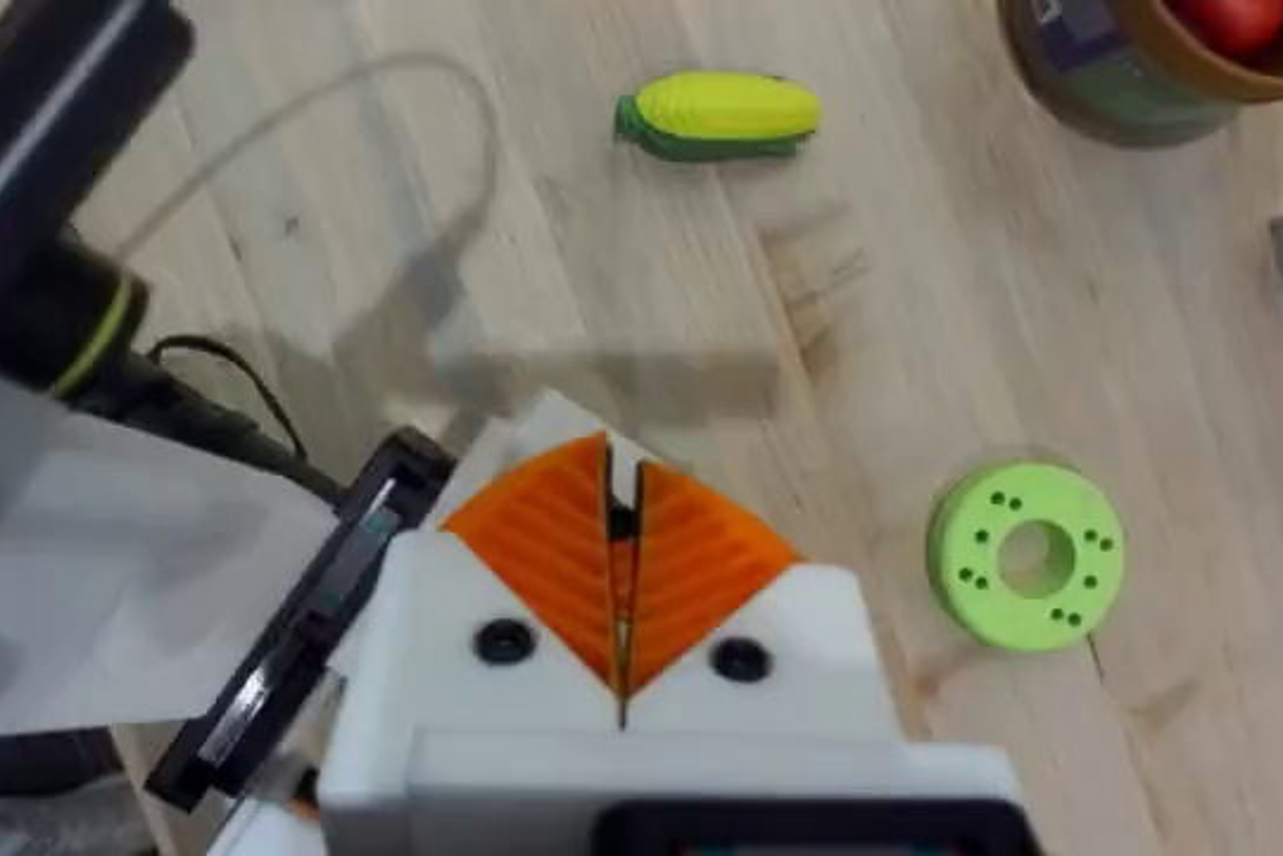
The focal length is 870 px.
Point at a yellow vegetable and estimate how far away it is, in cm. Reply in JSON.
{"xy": [718, 112], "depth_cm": 37.1}
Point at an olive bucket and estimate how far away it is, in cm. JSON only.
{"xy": [1122, 67], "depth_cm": 35.2}
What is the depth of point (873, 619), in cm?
41.9
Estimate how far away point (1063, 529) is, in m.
0.404
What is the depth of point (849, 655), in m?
0.118
